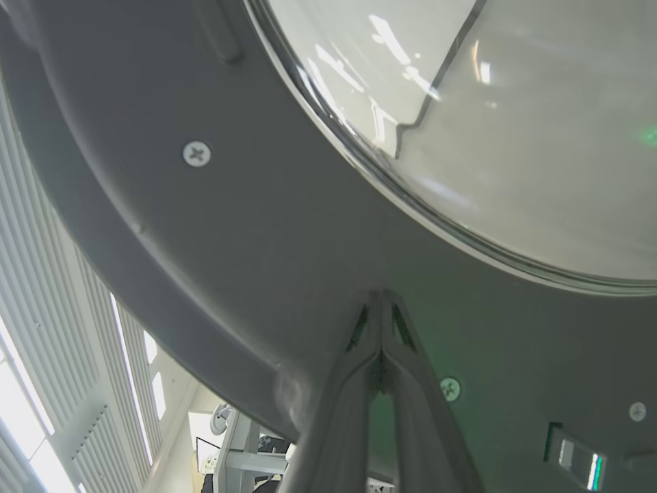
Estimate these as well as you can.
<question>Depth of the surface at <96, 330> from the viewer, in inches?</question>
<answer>93.5 inches.</answer>
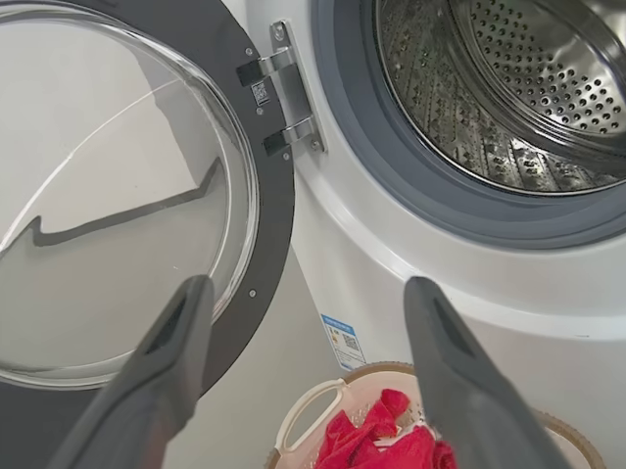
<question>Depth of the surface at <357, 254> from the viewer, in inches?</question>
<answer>21.0 inches.</answer>
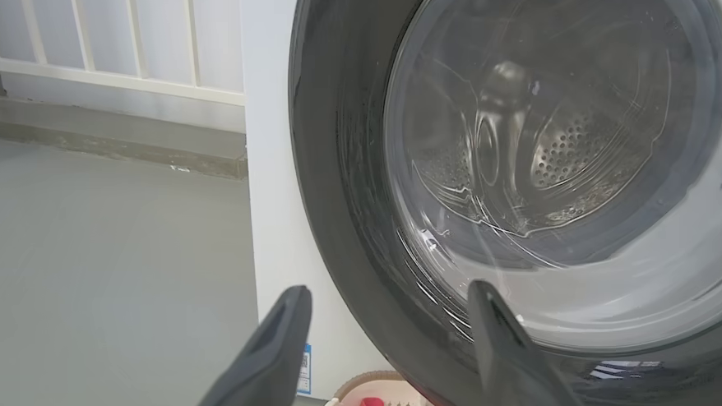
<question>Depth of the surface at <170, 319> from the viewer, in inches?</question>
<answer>28.9 inches.</answer>
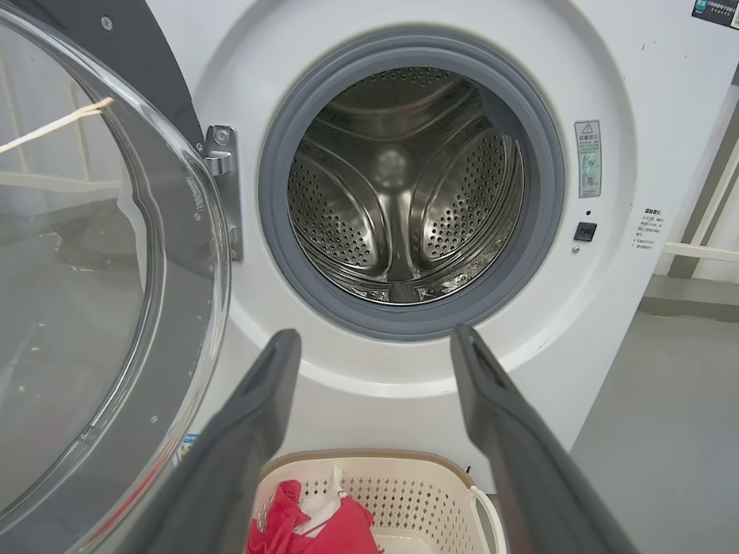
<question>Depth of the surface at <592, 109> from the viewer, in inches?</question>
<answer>14.2 inches.</answer>
